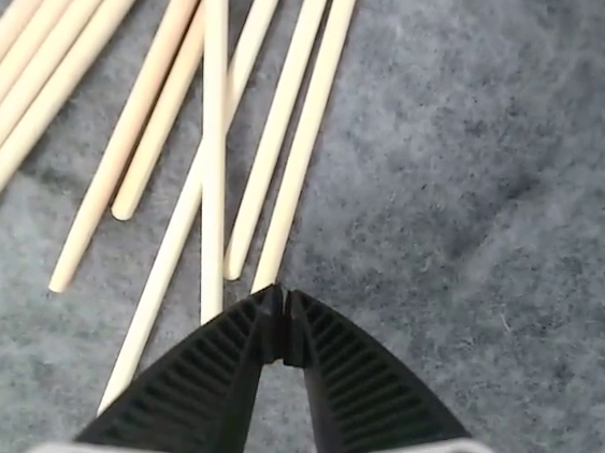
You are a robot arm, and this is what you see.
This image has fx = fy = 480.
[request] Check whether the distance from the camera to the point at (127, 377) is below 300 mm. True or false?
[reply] True.
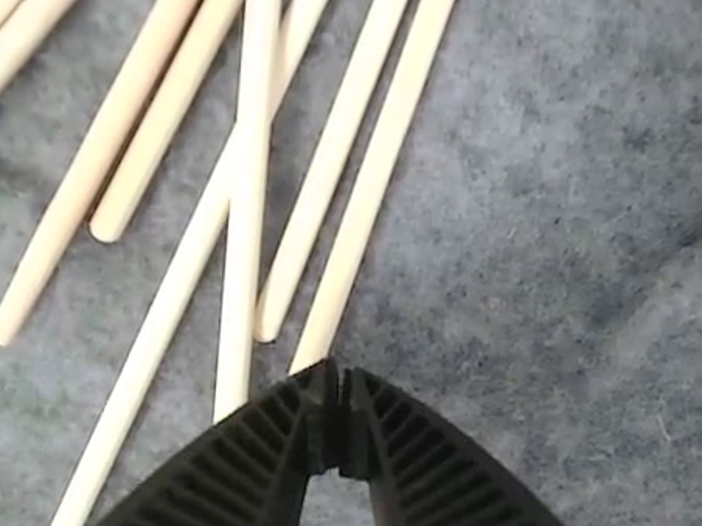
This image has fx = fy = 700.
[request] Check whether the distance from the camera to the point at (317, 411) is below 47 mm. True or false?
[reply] False.
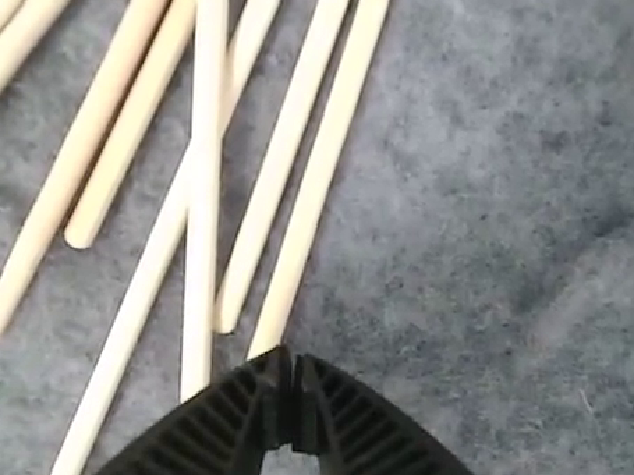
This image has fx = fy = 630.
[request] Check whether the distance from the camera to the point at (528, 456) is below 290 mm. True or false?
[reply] True.
